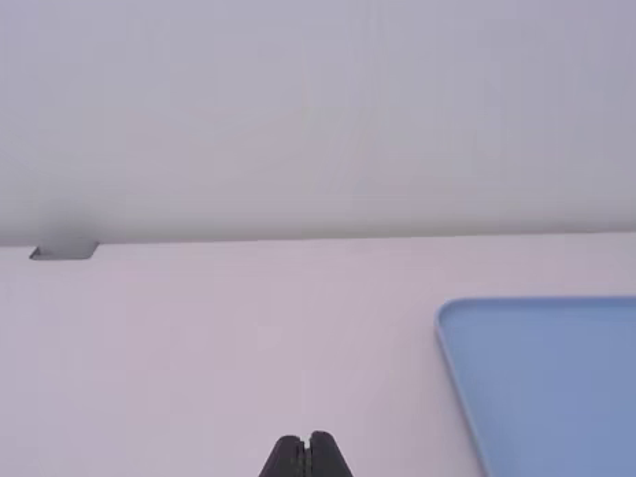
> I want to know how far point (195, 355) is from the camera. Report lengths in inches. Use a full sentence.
Looking through the camera, point (195, 355) is about 16.3 in away.
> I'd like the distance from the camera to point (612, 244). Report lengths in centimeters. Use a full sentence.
Point (612, 244) sits 57.3 cm from the camera.
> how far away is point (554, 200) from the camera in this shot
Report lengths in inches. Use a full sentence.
Looking through the camera, point (554, 200) is about 23.7 in away.
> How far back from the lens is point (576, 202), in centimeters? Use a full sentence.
Point (576, 202) has a depth from the camera of 60.5 cm.
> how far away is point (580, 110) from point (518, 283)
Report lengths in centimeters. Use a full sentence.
The distance from point (518, 283) to point (580, 110) is 19.6 cm.
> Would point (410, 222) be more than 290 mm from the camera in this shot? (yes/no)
yes
